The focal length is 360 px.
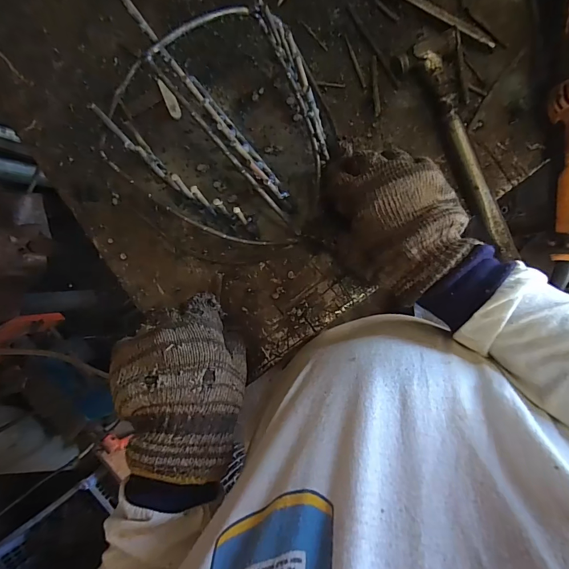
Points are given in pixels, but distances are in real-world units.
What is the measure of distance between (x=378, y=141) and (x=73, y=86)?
0.364 meters

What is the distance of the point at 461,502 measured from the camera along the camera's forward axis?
180 mm

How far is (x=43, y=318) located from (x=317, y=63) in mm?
1029

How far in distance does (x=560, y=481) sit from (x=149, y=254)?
1.283 ft

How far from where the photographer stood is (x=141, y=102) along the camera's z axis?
41.9 centimetres

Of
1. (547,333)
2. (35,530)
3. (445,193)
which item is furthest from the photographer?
(35,530)

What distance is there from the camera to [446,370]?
26.2 centimetres

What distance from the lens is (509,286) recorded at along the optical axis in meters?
0.263

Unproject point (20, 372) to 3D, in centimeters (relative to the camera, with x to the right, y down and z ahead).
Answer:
(-67.9, 22.6, 94.8)

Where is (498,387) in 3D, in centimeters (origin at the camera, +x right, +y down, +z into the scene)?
(14.5, 7.0, 24.3)

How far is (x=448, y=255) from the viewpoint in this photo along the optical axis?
28.2 centimetres

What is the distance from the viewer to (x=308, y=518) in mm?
183

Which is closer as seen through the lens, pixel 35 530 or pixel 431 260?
pixel 431 260

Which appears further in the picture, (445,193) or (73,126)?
(73,126)

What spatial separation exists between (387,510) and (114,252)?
0.368 metres

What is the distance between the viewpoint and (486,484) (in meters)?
0.184

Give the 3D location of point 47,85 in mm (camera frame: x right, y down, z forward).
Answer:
(-284, -239, 437)

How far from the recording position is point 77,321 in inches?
50.84

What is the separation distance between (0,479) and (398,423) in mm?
1546

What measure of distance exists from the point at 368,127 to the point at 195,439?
13.31 inches

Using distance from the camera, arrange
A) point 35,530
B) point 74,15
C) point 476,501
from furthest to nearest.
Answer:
point 35,530, point 74,15, point 476,501

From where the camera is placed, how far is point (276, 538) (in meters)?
0.181
